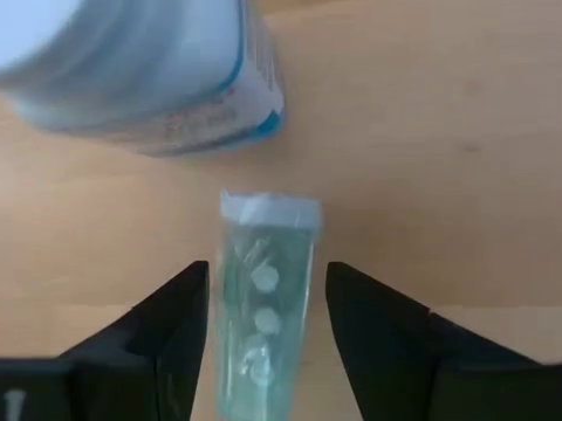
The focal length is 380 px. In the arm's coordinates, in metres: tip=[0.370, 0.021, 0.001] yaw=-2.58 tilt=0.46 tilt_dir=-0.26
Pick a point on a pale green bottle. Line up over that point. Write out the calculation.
Pale green bottle: pixel (265, 291)
Going straight down, the gripper lands at: (273, 271)
Offset right in the image ≈ -0.003 m
Offset up in the image ≈ -0.006 m
Image right, in the arm's axes = (cos(yaw), sin(yaw)) = (cos(-2.58), sin(-2.58)) = (-0.846, -0.533)
Image up, in the arm's axes = (-sin(yaw), cos(yaw)) = (0.533, -0.846)
Move = offset right × image right + offset up × image up = -0.003 × (-0.846, -0.533) + (-0.006) × (0.533, -0.846) = (-0.001, 0.007) m
Goal = tip + move = (0.370, 0.021) + (-0.001, 0.007) = (0.369, 0.028) m
Distance to move = √((-0.001)² + 0.007²) = 0.007 m
Already lined up (within 0.02 m)? 0.007 < 0.02, so yes
